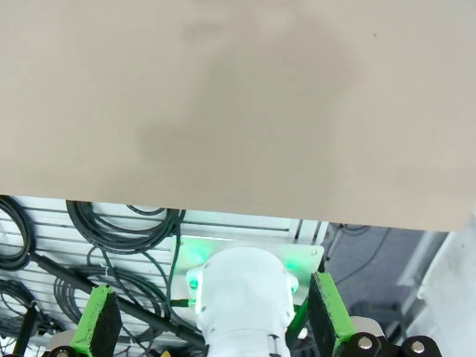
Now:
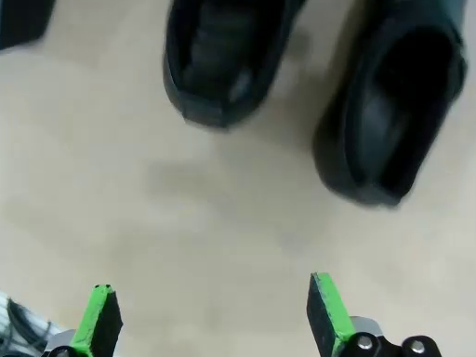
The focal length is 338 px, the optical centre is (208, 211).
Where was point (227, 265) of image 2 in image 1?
[28, 17]
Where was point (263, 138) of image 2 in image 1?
out of view
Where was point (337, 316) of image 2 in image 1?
on the gripper
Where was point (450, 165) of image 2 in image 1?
out of view
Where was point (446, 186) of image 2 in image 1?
out of view
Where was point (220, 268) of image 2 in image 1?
[24, 24]
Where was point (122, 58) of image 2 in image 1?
out of view
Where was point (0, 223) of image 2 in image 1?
out of view
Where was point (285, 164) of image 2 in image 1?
out of view
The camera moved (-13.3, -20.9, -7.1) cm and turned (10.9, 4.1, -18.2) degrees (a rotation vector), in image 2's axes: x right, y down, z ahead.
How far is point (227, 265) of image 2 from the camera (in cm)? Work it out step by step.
Match in image 1: (28, 17)
Lens distortion: too large to triangulate
Estimated depth ≈ 31.3 cm
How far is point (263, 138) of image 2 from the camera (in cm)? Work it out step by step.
Match in image 1: out of view, so can't triangulate
Estimated depth ≈ 26.6 cm
